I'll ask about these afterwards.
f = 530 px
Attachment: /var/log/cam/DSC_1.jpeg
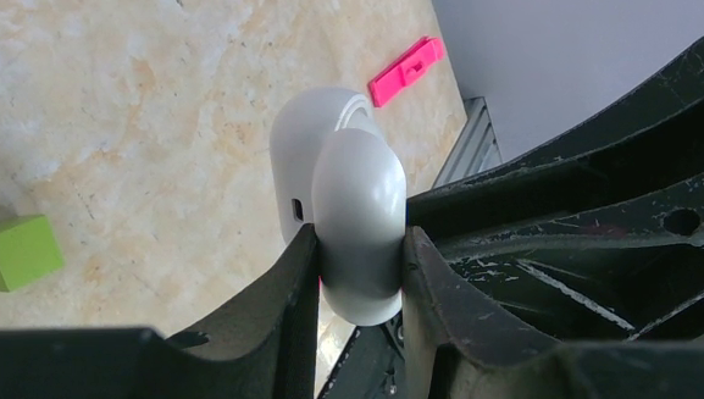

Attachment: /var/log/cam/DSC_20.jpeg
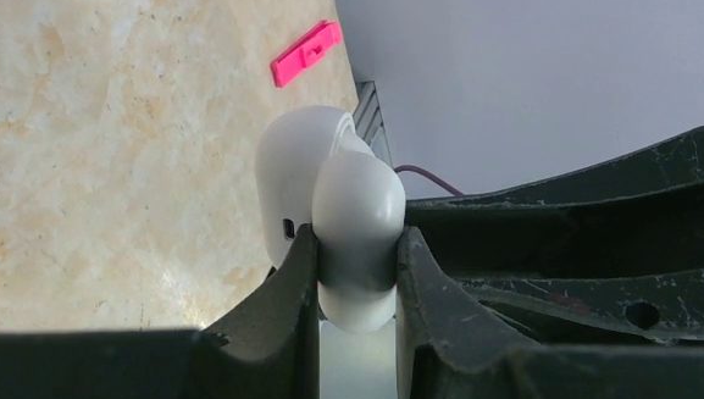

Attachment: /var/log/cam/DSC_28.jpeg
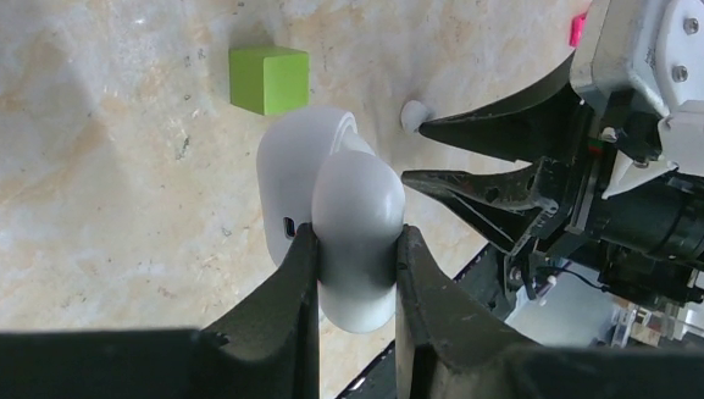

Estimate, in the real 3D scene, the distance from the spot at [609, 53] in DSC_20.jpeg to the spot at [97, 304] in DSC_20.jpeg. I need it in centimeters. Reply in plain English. My estimate is 66.1cm.
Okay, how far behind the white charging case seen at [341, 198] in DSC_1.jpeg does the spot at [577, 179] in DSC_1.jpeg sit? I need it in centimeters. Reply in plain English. The spot at [577, 179] in DSC_1.jpeg is 4.3cm farther back.
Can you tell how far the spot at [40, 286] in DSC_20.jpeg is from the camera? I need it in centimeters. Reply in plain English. About 28.8cm from the camera.
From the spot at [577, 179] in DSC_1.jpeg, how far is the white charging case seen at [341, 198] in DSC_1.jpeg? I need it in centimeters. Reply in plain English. It comes to 8.6cm.
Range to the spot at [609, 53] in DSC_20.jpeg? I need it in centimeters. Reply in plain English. Somewhere near 67.9cm.
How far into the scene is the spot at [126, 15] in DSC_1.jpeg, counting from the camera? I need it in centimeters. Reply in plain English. Its depth is about 29.6cm.
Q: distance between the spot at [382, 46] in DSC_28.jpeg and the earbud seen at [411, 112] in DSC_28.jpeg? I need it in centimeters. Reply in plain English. Estimated: 5.2cm.
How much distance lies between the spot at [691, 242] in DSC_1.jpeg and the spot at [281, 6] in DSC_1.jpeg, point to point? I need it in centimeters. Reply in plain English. It comes to 34.6cm.
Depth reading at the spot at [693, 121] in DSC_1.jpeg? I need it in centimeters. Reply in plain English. 15.7cm.
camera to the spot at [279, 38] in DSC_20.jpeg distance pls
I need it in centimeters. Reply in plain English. 53.7cm.
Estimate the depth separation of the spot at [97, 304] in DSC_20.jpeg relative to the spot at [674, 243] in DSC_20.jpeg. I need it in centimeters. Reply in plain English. Estimated 15.0cm.
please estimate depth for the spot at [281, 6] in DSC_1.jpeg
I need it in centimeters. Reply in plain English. Roughly 40.7cm.
